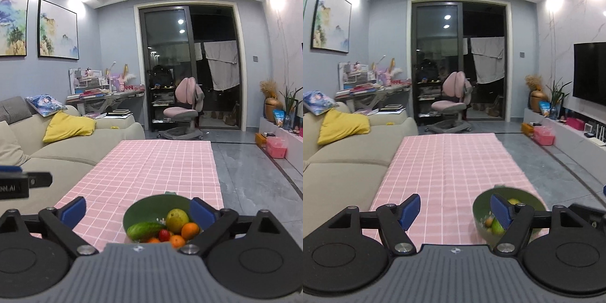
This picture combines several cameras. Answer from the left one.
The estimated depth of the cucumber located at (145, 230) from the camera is 0.345 m.
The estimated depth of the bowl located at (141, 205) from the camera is 0.463 m.
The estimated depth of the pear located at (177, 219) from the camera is 0.409 m.
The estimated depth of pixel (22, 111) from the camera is 1.201 m.
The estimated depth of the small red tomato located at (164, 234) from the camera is 0.381 m.
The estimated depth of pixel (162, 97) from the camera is 2.924 m.
